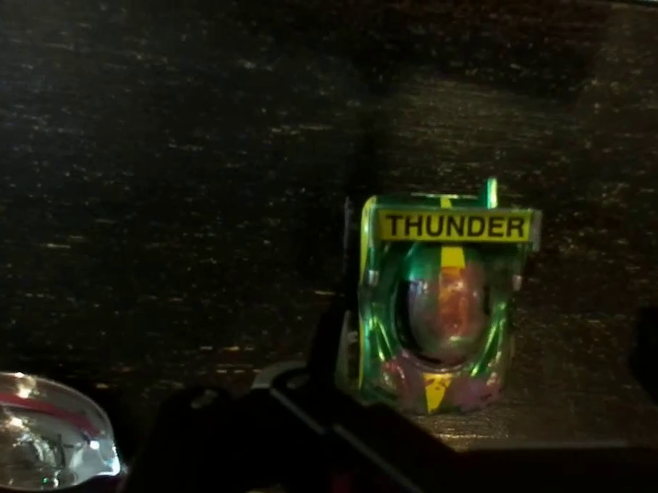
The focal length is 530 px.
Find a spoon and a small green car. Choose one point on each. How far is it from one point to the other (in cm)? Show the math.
Spoon: at (20, 435), depth: about 18.1 cm
Small green car: at (448, 245), depth: about 16.6 cm
Gap across the image: about 15.8 cm
Depth gap = 18.1 - 16.6 = 1.5 cm
Distance = sqrt(gap across the image^2 + depth gap^2) = sqrt(15.8^2 + 1.5^2) = 15.9 cm
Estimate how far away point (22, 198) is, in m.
0.191
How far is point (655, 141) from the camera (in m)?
0.208
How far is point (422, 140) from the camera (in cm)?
20.0
